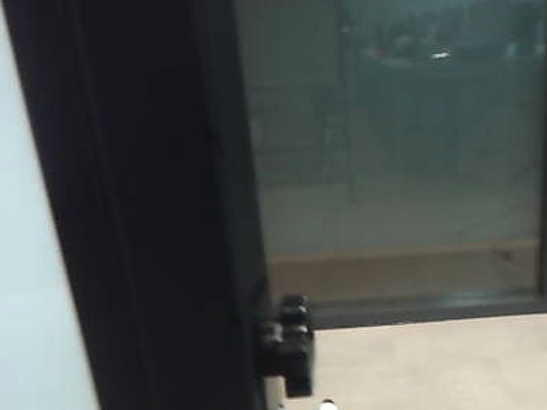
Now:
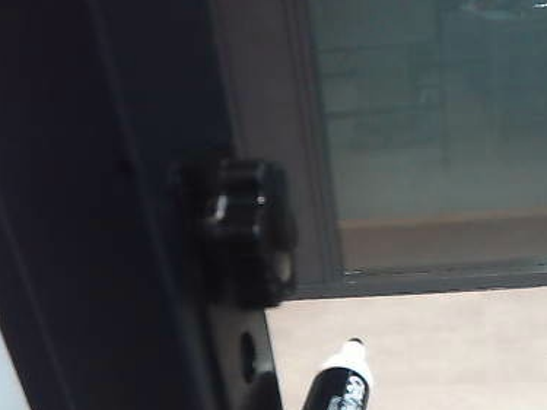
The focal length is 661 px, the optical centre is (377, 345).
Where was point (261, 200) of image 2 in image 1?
[305, 329]
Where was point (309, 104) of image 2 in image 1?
hidden
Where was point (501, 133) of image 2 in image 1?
[405, 176]
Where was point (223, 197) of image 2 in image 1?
[279, 326]
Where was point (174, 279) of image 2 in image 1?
[256, 384]
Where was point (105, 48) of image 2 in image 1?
[232, 251]
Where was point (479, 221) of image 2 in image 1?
[387, 258]
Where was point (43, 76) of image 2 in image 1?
[189, 267]
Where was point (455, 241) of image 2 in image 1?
[365, 278]
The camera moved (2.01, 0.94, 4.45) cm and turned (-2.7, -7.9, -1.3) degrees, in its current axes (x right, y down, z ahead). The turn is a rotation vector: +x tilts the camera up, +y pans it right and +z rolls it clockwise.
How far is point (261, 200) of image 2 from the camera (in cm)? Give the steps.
Same point in image 1: (305, 329)
Lens distortion: small
Without the rotation = (305, 329) rotated by (2.7, 7.9, 1.3) degrees = (397, 297)
Parallax in x = 397 − 261 = 136 px
Pixels from centre = 397 − 377 = 20 px
Depth = (focal length × move right − pixels from centre × move ahead) / parallax = (661 × 2.01 − 20 × 4.45) / 136 = (1328.61 − 89) / 136 = 1239.61 / 136 = 9.1 cm
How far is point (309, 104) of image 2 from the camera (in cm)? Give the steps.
Same point in image 1: hidden, so can't triangulate
Estimated depth ≈ 202.2 cm
